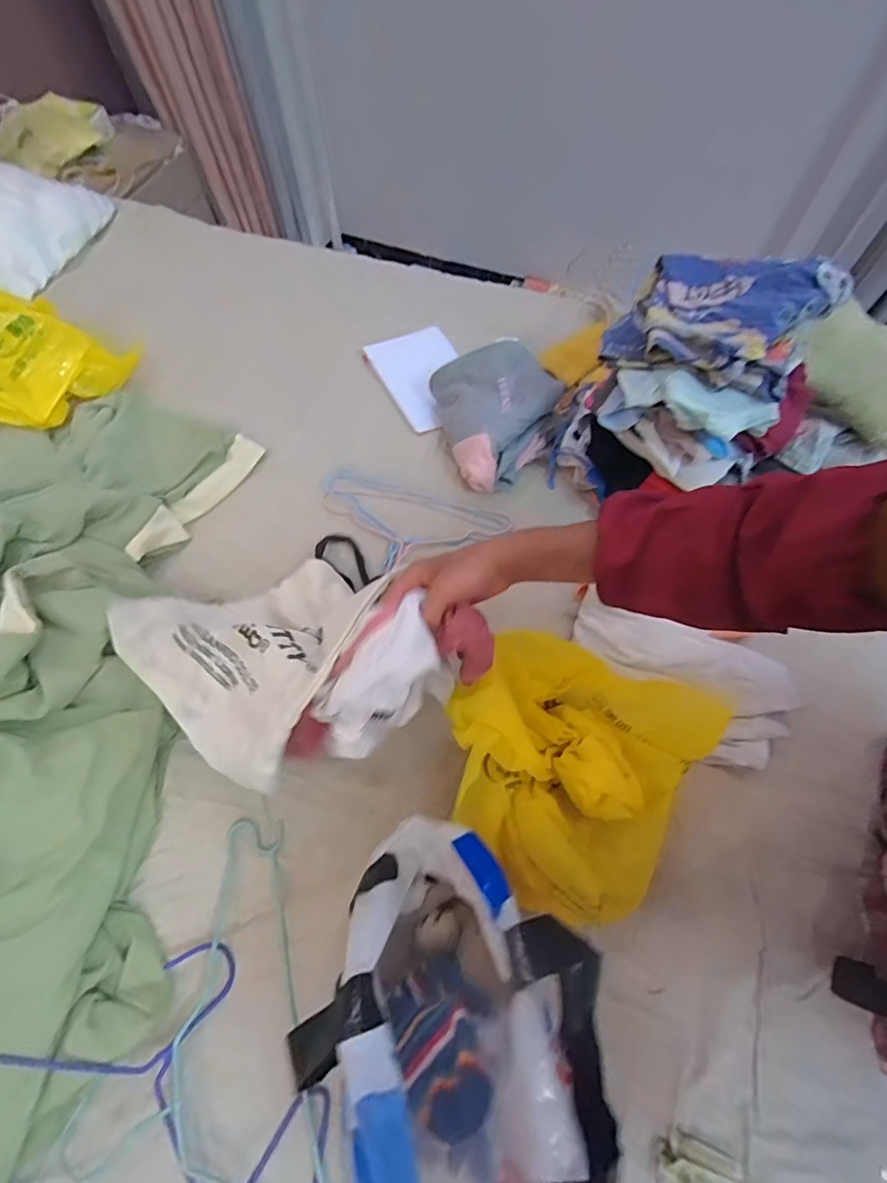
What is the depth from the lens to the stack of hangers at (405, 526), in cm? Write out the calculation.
Opposite edges: (328, 478), (507, 530)
Actual size parallel to the image plane ~ 26.5 cm
Size in pixels = sqrt((507 - 328)**2 + (530 - 478)**2) = 186 px
Focal length ~ 500 px
Depth = focal length * actual size / size in pixels = 500 * 26.5 / 186 = 71.2 cm
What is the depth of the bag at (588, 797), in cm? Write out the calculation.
Opposite edges: (644, 678), (529, 912)
Actual size parallel to the image plane ~ 26.3 cm
Size in pixels = sqrt((644 - 529)**2 + (912 - 678)**2) = 261 px
Depth = focal length * actual size / size in pixels = 500 * 26.3 / 261 = 50.4 cm
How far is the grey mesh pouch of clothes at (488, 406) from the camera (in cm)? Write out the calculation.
Opposite edges: (460, 355), (513, 482)
Actual size parallel to the image plane ~ 20.2 cm
Size in pixels = sqrt((513 - 460)**2 + (482 - 355)**2) = 138 px
Depth = focal length * actual size / size in pixels = 500 * 20.2 / 138 = 73.2 cm
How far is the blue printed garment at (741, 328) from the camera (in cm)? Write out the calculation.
Opposite edges: (600, 357), (851, 279)
Actual size parallel to the image plane ~ 28.4 cm
Size in pixels = sqrt((851 - 600)**2 + (357 - 279)**2) = 263 px
Depth = focal length * actual size / size in pixels = 500 * 28.4 / 263 = 54.0 cm
